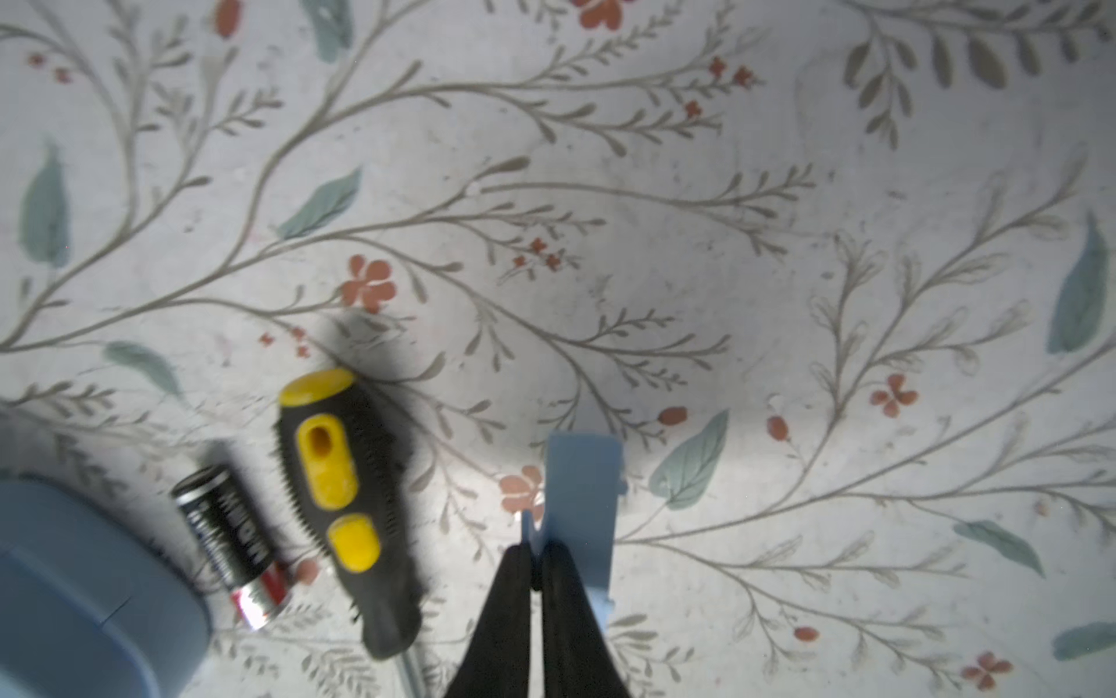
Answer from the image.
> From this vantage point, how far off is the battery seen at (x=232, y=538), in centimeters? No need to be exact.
12 centimeters
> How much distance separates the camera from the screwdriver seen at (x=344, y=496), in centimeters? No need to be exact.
10 centimeters
